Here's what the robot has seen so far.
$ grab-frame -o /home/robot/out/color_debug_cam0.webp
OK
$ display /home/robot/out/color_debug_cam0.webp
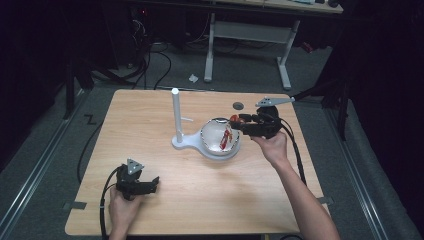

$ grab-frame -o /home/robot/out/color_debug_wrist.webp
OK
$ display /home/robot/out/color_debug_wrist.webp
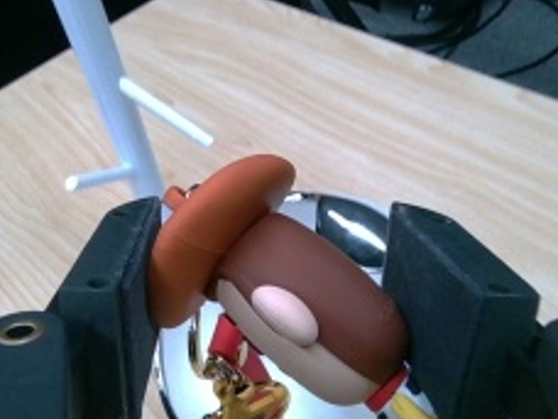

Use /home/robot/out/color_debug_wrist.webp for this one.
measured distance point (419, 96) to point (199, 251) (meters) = 0.38
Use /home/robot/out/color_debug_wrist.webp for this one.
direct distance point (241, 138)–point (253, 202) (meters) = 0.34
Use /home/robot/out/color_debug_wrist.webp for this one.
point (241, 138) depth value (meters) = 0.43
